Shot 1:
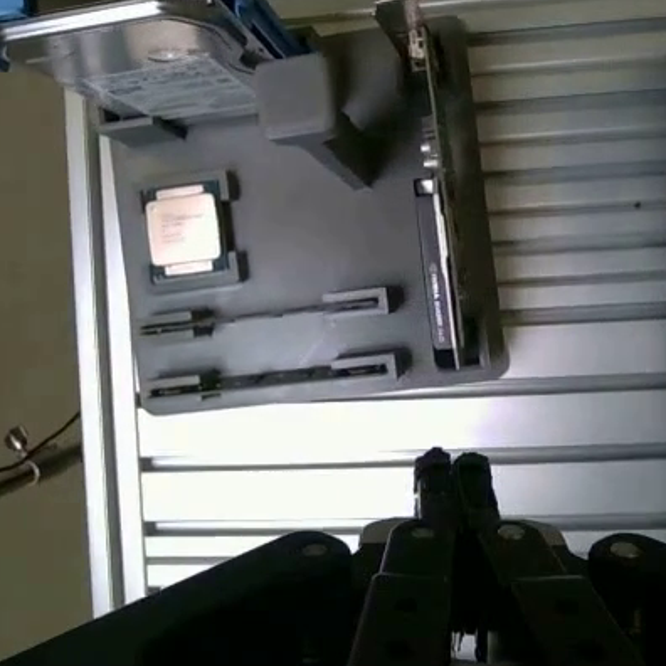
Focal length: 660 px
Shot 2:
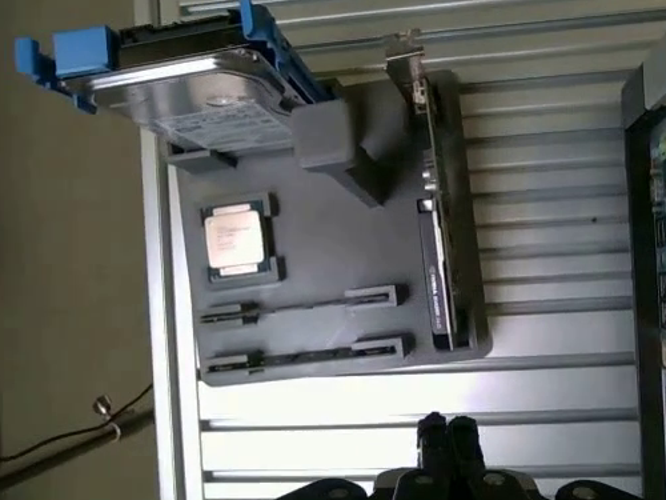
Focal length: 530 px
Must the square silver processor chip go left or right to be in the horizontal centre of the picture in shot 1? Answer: Right
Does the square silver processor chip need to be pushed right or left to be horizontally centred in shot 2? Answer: Right
